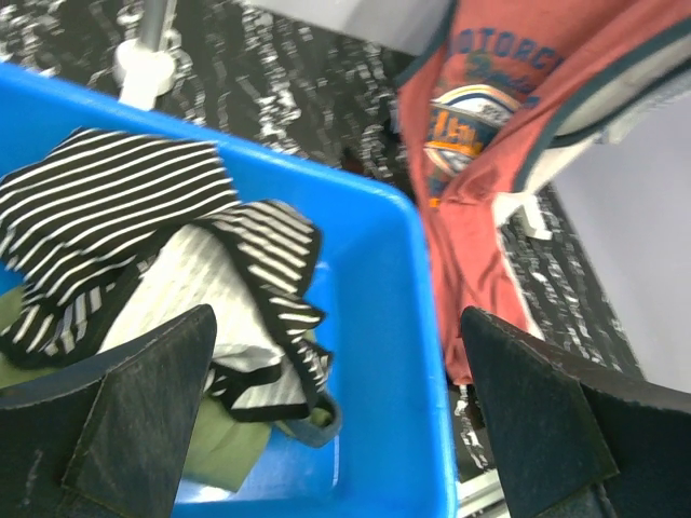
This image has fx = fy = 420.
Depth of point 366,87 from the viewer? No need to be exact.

683 mm

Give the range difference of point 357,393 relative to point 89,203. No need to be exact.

139 mm

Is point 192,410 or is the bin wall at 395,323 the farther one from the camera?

The bin wall at 395,323

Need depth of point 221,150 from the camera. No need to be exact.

338 mm

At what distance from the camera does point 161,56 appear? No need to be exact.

463 mm

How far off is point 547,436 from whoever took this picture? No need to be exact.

89 mm

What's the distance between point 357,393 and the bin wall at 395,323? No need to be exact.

80 mm

